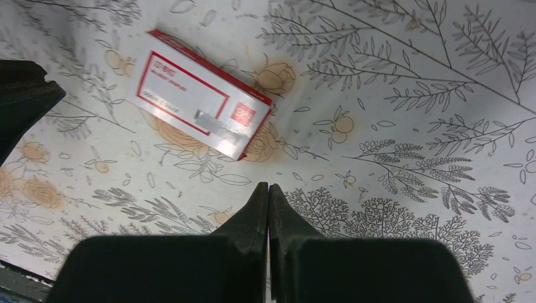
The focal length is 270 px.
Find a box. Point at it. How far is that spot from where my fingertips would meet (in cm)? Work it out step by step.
Where the fingertips would meet: at (269, 188), depth ≈ 14.9 cm
Box: at (183, 89), depth ≈ 13.7 cm
Ahead = object depth - fingertip depth = 13.7 - 14.9 = -1.2 cm
Right of the fingertips ≈ -4.3 cm
Down from the fingertips ≈ -5.1 cm
Straight-line distance = sqrt(ahead^2 + right^2 + down^2) = sqrt((-1.2)^2 + (-4.3)^2 + (-5.1)^2) = 6.8 cm
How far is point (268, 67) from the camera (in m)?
0.14
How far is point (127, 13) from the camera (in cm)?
13.3
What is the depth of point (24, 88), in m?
0.12
